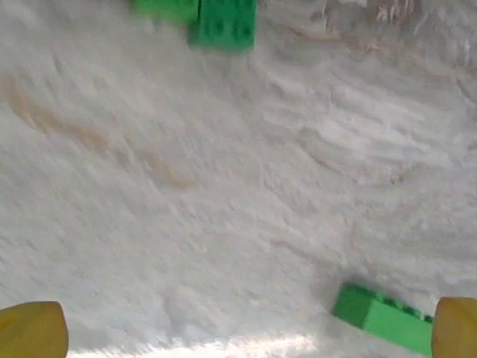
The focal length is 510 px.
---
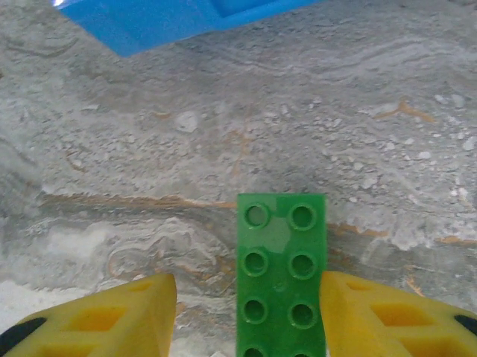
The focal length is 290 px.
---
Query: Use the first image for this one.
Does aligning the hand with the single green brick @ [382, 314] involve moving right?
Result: yes
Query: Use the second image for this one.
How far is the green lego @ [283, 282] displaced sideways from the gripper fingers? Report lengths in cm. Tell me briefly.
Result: Just about 1.3 centimetres to the right.
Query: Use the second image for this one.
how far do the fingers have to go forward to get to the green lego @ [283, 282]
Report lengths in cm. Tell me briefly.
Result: Estimated 0.7 centimetres.
